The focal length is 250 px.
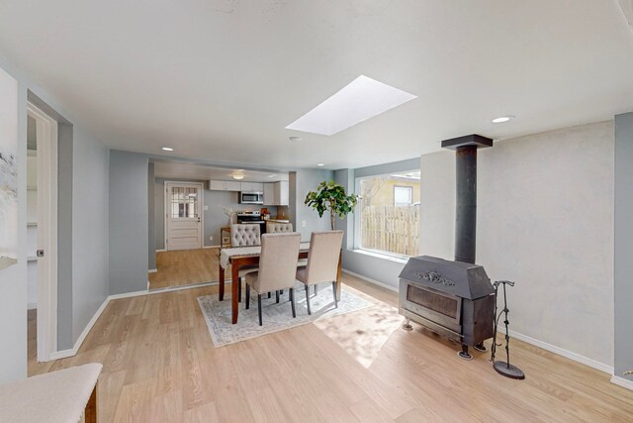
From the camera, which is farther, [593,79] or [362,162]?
[362,162]

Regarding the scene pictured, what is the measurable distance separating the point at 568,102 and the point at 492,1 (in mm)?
1476

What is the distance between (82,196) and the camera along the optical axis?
8.13 feet

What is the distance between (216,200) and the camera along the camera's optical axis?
7.88 meters

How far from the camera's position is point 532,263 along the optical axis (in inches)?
102

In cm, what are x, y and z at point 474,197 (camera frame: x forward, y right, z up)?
(276, 176, 15)

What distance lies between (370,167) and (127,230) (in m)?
4.17

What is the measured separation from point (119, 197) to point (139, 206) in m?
0.28

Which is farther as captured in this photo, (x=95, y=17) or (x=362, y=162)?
(x=362, y=162)

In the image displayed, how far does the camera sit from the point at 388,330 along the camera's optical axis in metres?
2.78

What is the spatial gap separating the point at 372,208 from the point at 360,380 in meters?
3.36

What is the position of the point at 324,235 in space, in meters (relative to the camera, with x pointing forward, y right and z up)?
(3.20, 0.11, -0.31)

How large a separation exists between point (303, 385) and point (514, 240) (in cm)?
264

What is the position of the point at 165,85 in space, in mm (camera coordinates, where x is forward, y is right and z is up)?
(1641, -1001, 834)

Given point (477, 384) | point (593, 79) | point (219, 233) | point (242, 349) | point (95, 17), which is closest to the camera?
point (95, 17)

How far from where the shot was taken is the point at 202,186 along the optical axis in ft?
24.9

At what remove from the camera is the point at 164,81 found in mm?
1588

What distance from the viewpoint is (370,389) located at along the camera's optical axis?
188 centimetres

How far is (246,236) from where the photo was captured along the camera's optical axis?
4309 millimetres

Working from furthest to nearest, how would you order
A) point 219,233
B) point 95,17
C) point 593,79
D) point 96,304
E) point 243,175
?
point 219,233 → point 243,175 → point 96,304 → point 593,79 → point 95,17

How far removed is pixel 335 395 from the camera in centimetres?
182

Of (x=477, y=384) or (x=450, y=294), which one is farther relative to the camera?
(x=450, y=294)

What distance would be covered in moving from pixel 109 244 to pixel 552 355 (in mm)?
5451
